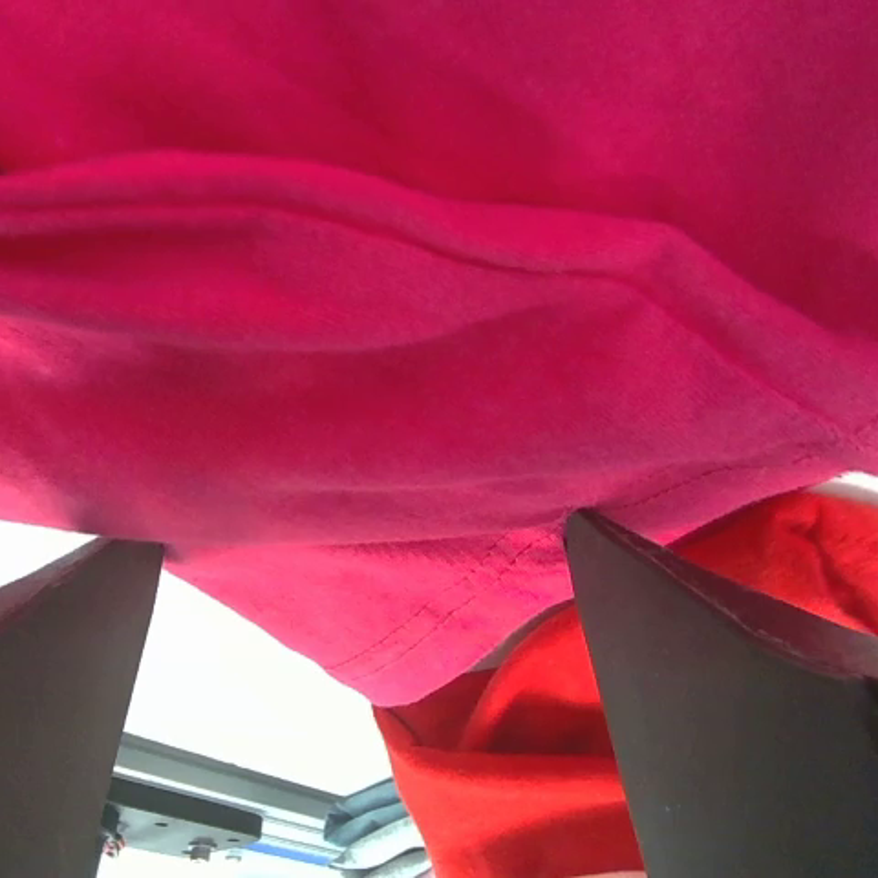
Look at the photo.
Q1. What is the Euclidean distance from the gripper fingertips to the cloth at (x=368, y=275)? Measure in millimetres. Answer in JSON.
A1. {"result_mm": 65}

